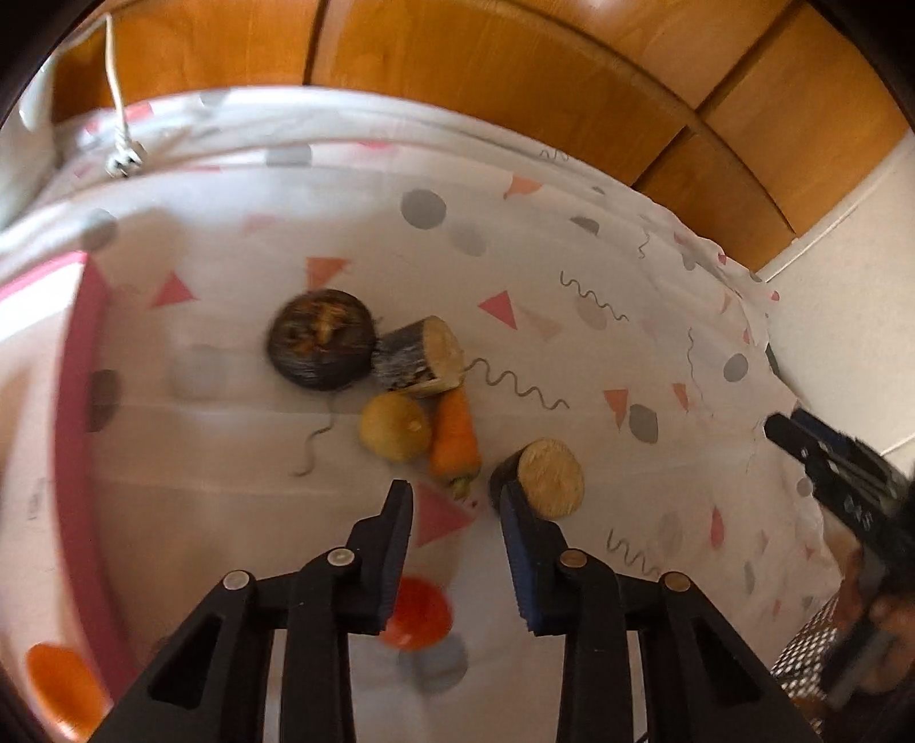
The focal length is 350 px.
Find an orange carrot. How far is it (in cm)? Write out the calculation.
Position in the image: (455, 438)
Edges: (440, 399), (462, 496)
Size in pixels = sqrt((462 - 440)^2 + (496 - 399)^2) = 99 px
Physical size ≈ 4.3 cm
Depth = focal length * physical size / size in pixels = 350 * 4.3 / 99 = 15.2 cm
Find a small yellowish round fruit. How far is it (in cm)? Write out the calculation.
Position in the image: (395, 426)
Edges: (362, 410), (430, 444)
Size in pixels = sqrt((430 - 362)^2 + (444 - 410)^2) = 76 px
Physical size ≈ 3.0 cm
Depth = focal length * physical size / size in pixels = 350 * 3.0 / 76 = 13.8 cm
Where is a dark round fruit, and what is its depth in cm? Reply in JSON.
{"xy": [323, 338], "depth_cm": 13.2}
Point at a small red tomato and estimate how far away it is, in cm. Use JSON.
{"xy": [416, 620], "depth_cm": 10.3}
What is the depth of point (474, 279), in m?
0.209
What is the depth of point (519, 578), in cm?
8.0
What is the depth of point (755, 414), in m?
0.278
